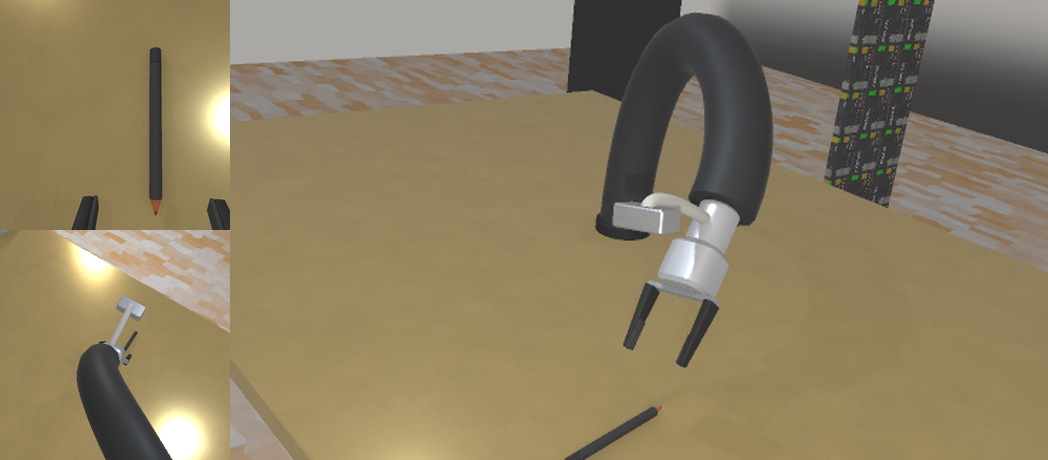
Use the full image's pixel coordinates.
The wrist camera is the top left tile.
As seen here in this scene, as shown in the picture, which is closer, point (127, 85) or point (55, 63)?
point (127, 85)

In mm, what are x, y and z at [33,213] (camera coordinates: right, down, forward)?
(-77, 93, 230)

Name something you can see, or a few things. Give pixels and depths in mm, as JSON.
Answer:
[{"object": "pen", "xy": [155, 128], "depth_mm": 206}]

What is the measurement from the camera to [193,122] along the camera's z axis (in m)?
0.209

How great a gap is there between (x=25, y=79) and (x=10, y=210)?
0.131 metres

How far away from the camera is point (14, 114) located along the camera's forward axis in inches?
9.97

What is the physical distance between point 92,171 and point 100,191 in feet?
0.063

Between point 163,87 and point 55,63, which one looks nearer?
point 163,87

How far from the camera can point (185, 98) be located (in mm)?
215

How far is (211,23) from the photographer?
0.221 meters

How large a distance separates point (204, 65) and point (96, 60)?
0.105 m

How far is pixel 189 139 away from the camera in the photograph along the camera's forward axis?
0.681ft

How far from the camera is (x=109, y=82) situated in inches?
9.24

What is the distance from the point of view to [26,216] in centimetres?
23.1

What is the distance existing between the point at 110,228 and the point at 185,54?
0.173 m

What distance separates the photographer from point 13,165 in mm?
244

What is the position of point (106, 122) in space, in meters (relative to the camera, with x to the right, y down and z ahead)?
(-0.008, 0.007, 0.228)
